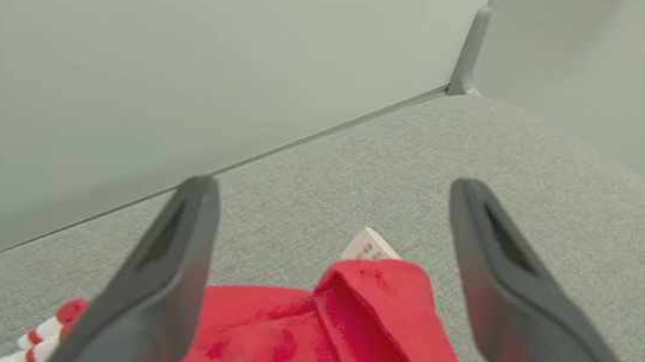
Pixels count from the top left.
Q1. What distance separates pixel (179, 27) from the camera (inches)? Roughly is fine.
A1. 24 inches

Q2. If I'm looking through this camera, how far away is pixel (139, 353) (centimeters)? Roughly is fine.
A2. 7 centimeters

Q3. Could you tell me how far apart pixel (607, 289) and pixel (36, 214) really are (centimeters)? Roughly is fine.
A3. 57 centimeters

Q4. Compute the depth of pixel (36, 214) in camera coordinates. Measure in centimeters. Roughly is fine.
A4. 64 centimeters

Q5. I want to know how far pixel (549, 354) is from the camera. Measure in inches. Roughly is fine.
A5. 3 inches

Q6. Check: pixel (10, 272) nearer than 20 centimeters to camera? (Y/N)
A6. N

